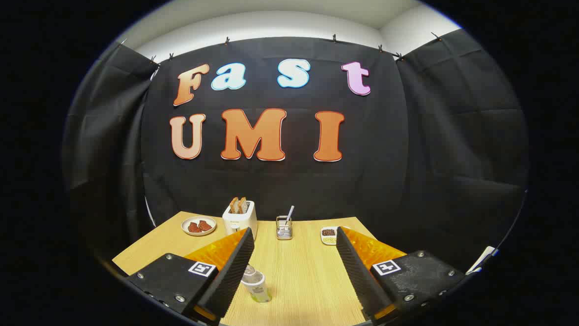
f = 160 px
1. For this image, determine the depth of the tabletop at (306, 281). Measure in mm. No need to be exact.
356 millimetres
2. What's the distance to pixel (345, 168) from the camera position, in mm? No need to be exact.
800 millimetres
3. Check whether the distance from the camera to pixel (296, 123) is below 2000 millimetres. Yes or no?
yes
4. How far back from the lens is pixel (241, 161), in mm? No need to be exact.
815 millimetres
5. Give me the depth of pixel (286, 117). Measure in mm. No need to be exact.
787 millimetres
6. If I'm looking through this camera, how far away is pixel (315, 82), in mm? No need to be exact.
775 millimetres
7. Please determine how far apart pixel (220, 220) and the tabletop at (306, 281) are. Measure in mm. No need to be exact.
623 millimetres
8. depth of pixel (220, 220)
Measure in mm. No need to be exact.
797 millimetres
